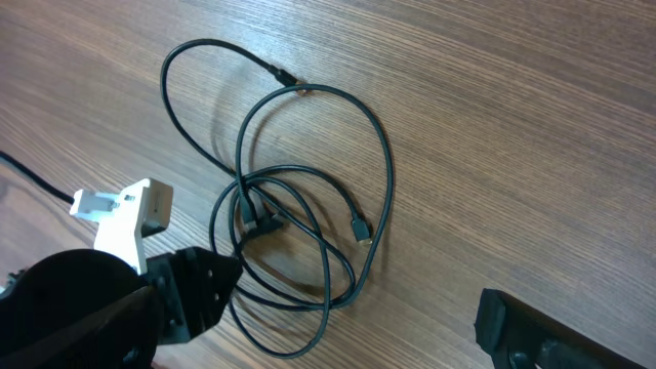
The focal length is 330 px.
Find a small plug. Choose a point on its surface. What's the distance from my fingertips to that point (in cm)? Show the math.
Where the fingertips would meet: pixel (323, 305), depth ≈ 9.5 cm
Small plug: pixel (359, 224), depth ≈ 32.3 cm
Ahead = object depth - fingertip depth = 32.3 - 9.5 = 22.8 cm
Right of the fingertips ≈ 3.4 cm
Down from the fingertips ≈ 0.5 cm
Total distance = sqrt(ahead^2 + right^2 + down^2) = sqrt(22.8^2 + 3.4^2 + 0.5^2) = 23.1 cm
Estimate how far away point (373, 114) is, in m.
0.312
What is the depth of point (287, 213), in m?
0.346
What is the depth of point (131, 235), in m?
0.243
